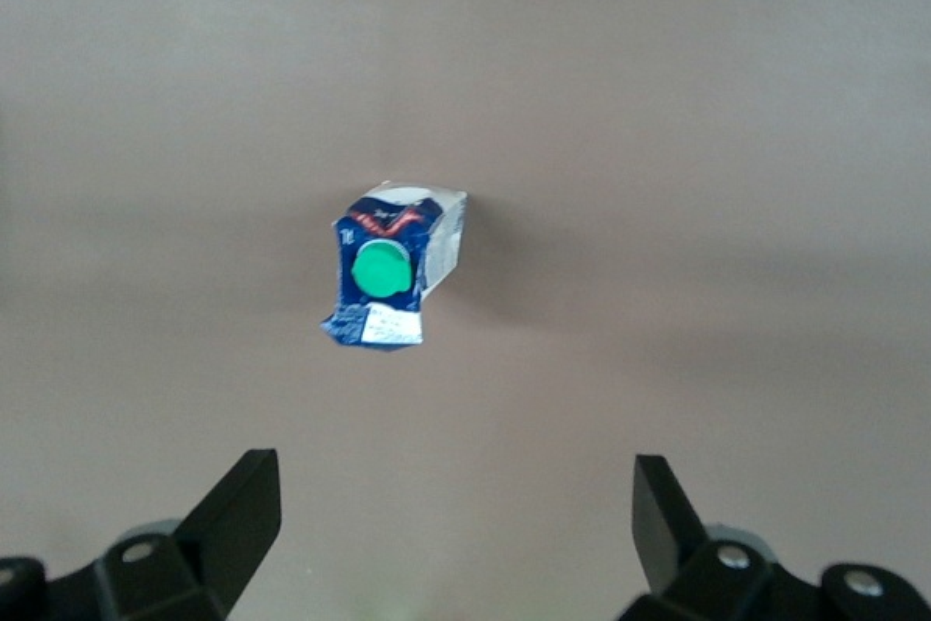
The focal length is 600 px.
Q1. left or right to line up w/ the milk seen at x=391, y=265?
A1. Left

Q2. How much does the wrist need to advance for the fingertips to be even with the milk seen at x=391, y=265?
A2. 196 mm

